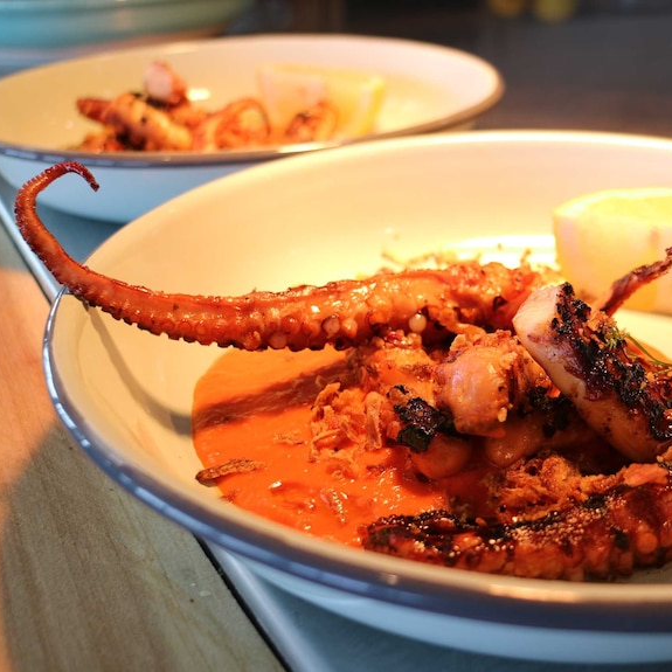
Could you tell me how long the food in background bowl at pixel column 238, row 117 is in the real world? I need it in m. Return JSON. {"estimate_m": 0.115}
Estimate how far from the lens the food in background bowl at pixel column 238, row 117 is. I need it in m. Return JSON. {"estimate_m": 0.447}
